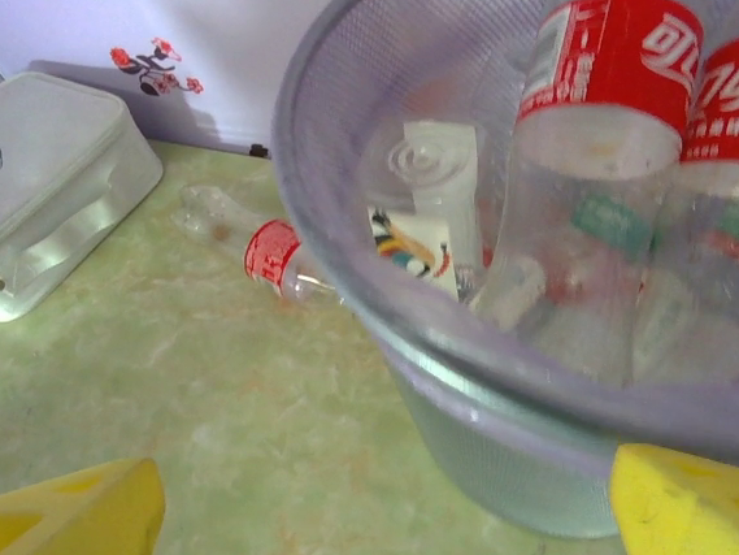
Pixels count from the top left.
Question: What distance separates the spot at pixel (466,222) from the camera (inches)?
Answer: 8.7 in.

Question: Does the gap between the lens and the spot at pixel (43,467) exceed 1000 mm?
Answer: No.

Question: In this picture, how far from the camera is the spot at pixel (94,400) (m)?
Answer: 0.447 m.

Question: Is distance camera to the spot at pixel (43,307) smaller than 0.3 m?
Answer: No.

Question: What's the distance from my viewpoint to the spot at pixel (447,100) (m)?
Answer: 0.278 m.

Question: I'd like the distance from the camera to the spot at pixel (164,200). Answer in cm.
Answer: 57.9 cm.

